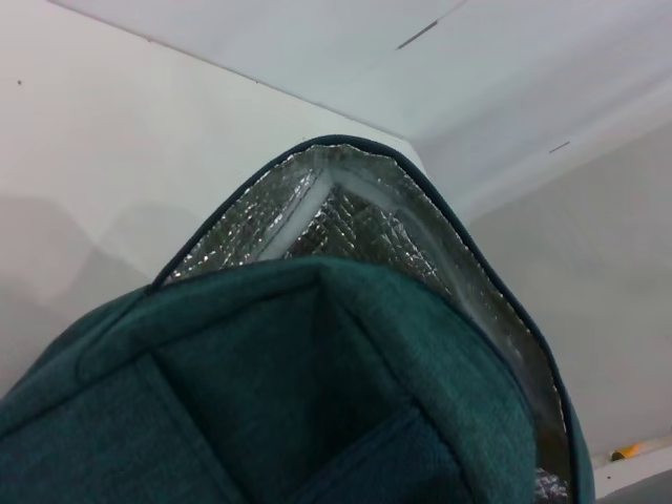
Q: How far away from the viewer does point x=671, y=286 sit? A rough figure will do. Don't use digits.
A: five feet
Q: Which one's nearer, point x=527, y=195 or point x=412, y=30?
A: point x=412, y=30
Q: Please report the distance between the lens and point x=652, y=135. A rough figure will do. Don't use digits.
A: five feet
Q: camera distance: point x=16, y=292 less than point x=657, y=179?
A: yep
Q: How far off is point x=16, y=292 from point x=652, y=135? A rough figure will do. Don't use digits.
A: five feet
